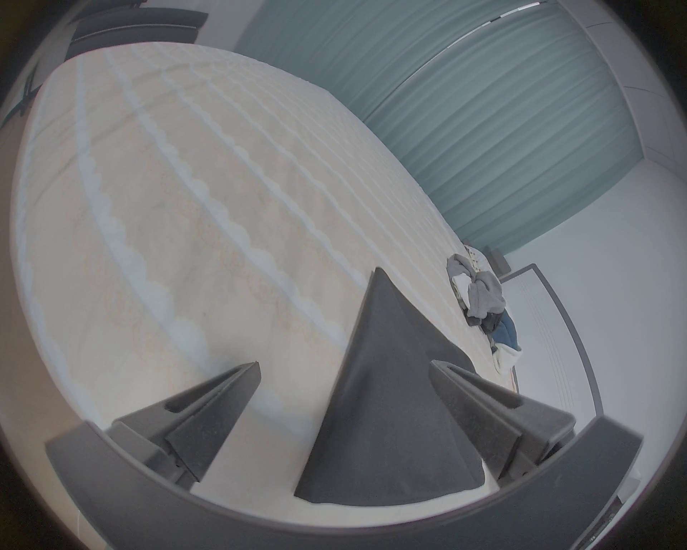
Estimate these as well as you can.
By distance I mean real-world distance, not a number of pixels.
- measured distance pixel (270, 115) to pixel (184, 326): 361 mm.
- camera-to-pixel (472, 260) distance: 1117 mm.
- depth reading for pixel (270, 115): 255 mm.
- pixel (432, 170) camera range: 1254 mm.
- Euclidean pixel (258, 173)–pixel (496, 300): 598 mm.
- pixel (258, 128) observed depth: 214 mm.
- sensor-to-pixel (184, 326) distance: 83 mm.
